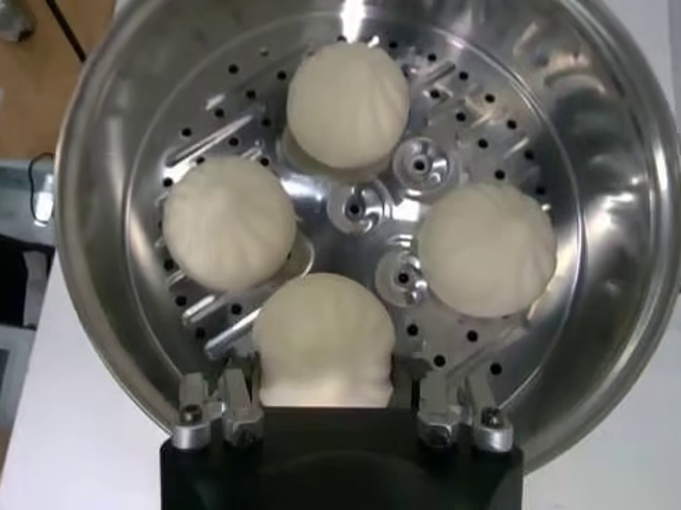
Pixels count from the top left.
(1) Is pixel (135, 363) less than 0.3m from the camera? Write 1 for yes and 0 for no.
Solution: 1
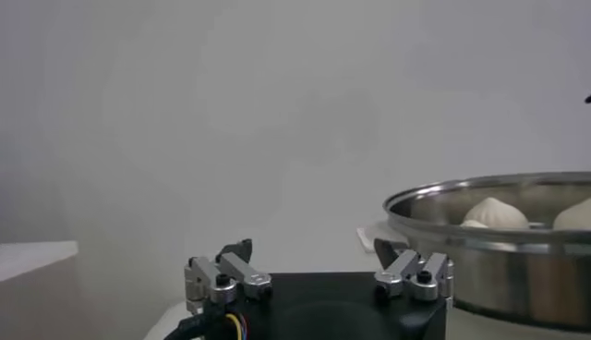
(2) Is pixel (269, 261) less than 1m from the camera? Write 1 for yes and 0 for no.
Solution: 1
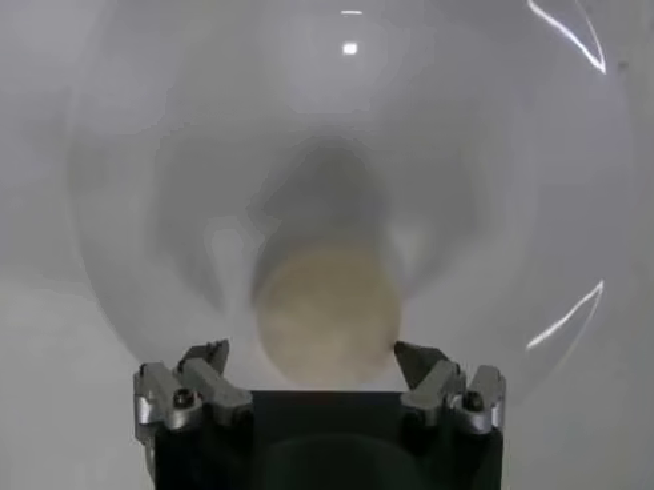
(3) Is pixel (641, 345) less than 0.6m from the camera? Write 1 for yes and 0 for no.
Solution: 1
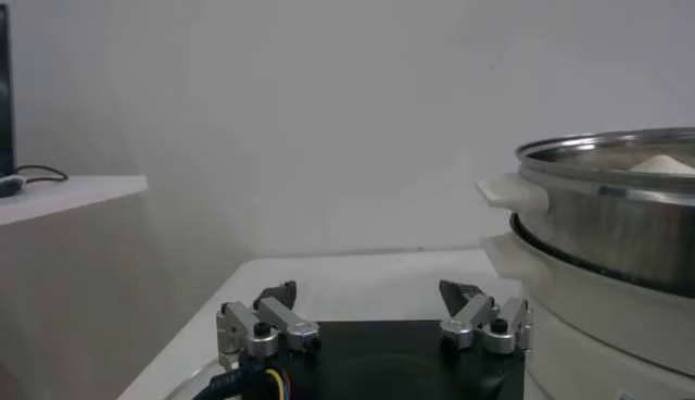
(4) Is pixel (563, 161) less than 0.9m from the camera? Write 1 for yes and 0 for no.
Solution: 1
